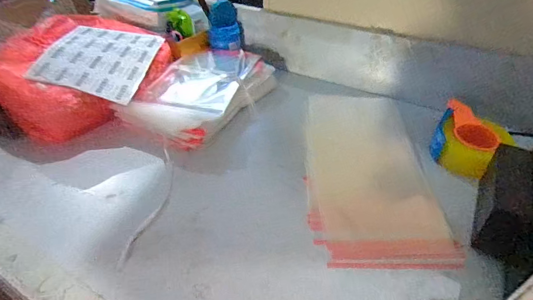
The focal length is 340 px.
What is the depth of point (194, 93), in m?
0.784
